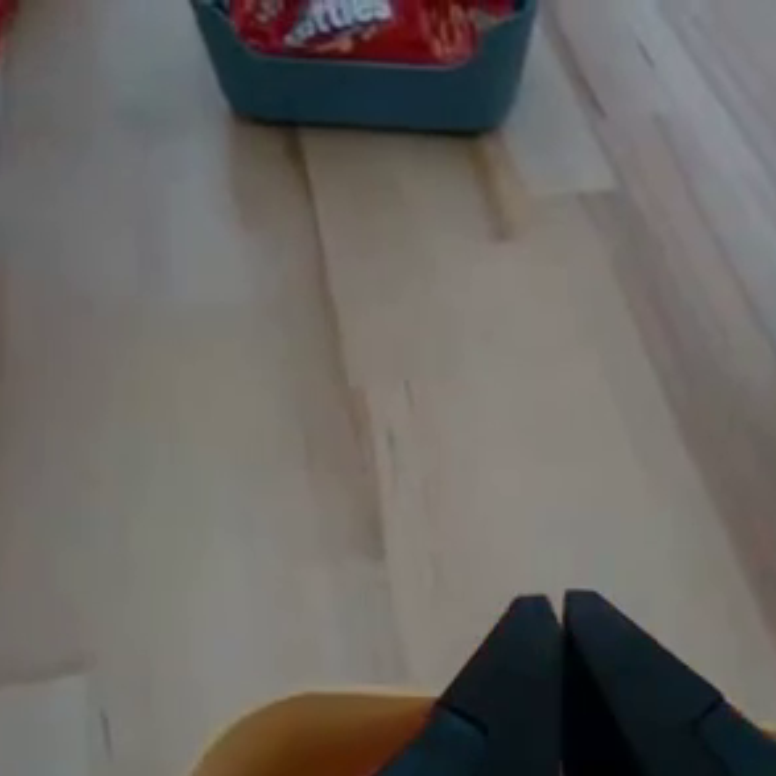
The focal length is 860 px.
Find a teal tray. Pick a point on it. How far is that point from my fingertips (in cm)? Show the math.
Where the fingertips would meet: at (539, 628), depth ≈ 10.9 cm
Teal tray: at (283, 91), depth ≈ 37.9 cm
Forward = object depth - fingertip depth = 37.9 - 10.9 = 27.0 cm
Right of the fingertips ≈ -8.7 cm
Down from the fingertips ≈ -19.2 cm
Straight-line distance = √(forward² + right² + down²) = √(27.0² + (-8.7)² + (-19.2)²) = 34.3 cm
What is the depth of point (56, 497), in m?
0.28
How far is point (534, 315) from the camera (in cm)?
33.6
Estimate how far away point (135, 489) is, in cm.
28.6
